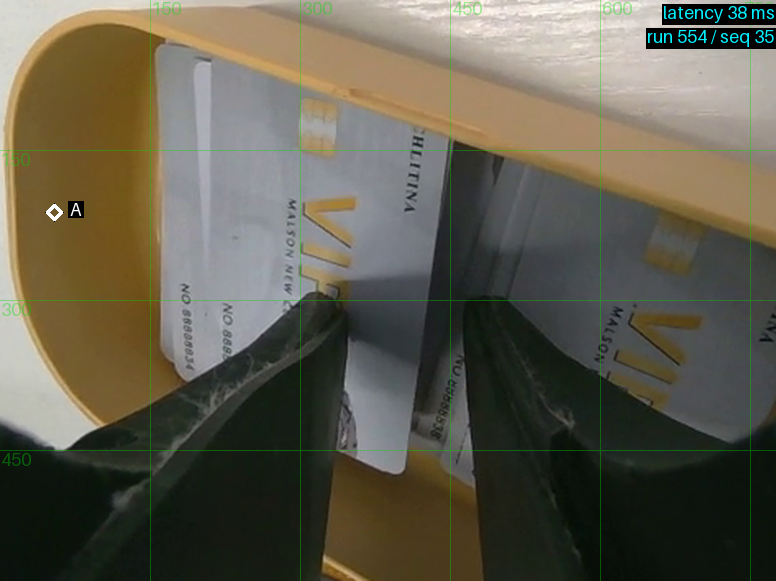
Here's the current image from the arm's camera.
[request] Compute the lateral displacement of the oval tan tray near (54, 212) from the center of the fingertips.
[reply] Left by 8.3 cm
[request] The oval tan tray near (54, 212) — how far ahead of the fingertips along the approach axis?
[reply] 2.7 cm
